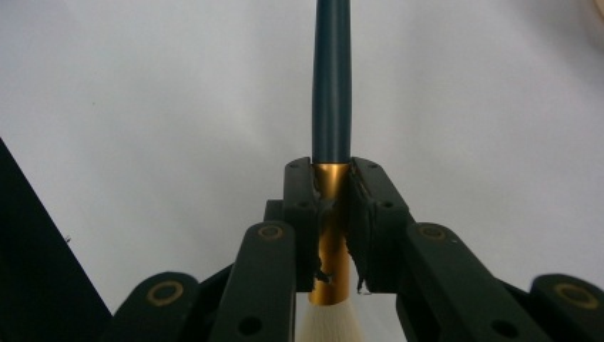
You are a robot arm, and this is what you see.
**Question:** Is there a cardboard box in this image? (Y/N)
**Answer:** N.

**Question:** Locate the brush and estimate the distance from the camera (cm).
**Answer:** 331,86, 8.2 cm

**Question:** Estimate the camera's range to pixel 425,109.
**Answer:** About 15.7 cm from the camera.

